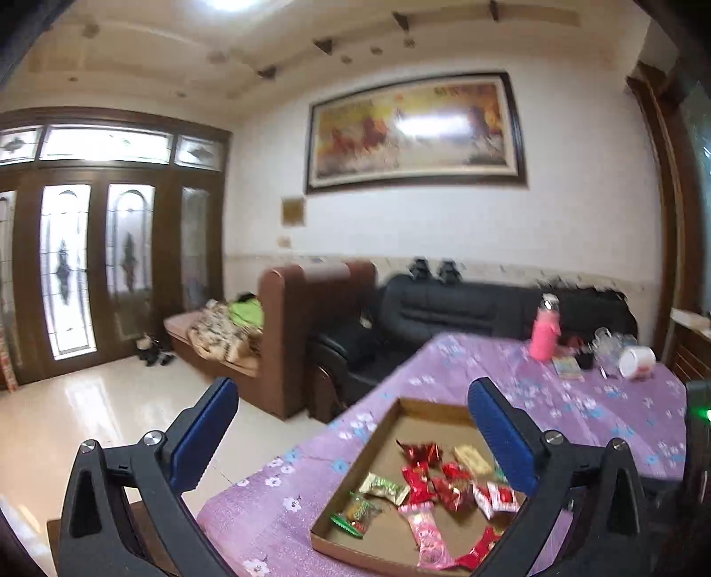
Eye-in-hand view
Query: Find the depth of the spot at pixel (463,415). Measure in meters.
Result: approx. 0.40 metres
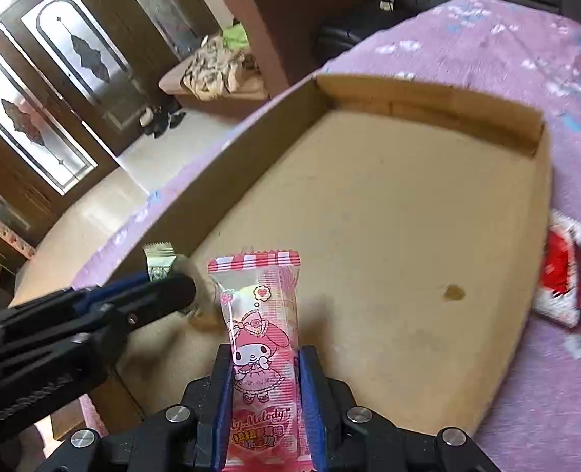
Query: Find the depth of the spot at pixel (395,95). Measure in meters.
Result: approx. 0.24 metres
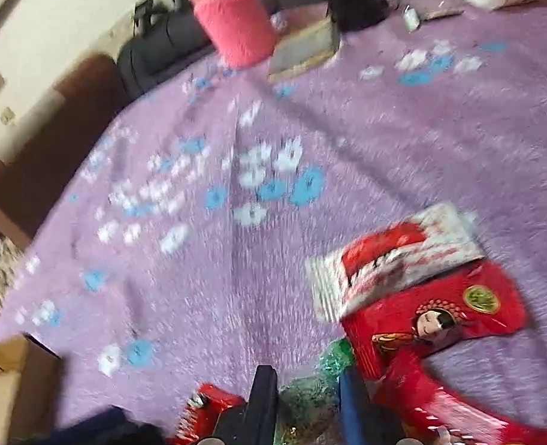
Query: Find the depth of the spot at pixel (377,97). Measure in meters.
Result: approx. 0.25 metres
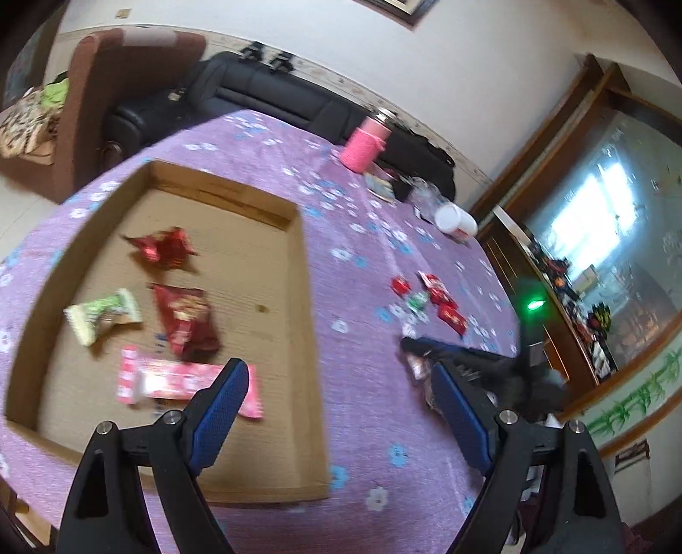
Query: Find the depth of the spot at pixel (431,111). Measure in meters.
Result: approx. 1.51 metres
